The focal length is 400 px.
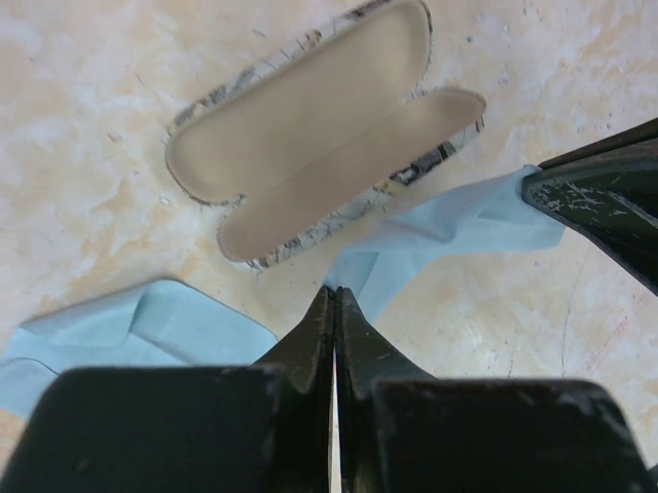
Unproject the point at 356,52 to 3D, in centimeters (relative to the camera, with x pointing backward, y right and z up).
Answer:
(-24.6, 1.3, 11.9)

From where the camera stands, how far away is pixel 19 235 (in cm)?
22.5

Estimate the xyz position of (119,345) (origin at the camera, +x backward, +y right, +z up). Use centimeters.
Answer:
(-22.8, -12.3, -5.7)

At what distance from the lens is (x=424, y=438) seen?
3.0 cm

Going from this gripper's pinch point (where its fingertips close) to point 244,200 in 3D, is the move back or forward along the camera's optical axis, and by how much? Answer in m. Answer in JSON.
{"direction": "forward", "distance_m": 0.089}

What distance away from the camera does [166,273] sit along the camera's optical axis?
0.233m

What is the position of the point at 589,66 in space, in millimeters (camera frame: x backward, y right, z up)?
(-262, 169, 120)

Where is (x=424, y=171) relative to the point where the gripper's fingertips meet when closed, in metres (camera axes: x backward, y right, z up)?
(-0.050, 0.044, 0.057)

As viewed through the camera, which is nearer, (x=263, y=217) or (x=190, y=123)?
(x=190, y=123)

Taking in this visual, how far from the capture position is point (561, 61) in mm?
260

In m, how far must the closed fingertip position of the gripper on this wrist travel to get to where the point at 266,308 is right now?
0.100

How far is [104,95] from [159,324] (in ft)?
0.450

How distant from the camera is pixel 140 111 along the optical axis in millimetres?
233

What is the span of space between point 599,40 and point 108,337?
0.359 m

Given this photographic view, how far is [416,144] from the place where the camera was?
0.716 feet

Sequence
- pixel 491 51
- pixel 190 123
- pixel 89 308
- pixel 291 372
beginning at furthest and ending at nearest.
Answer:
pixel 491 51
pixel 89 308
pixel 190 123
pixel 291 372

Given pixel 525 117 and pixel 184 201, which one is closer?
pixel 184 201

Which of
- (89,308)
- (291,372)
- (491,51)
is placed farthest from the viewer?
(491,51)

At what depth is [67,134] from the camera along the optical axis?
22.9 cm

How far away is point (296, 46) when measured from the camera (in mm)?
192

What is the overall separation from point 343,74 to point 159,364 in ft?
0.671

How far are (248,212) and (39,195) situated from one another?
0.118 meters

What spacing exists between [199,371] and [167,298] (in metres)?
0.215

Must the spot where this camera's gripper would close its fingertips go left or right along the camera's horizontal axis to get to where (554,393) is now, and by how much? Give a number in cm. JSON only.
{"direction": "right", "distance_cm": 1.7}

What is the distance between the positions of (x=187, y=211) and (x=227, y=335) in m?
0.077

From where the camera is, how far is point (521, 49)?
258 millimetres

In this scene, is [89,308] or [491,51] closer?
[89,308]
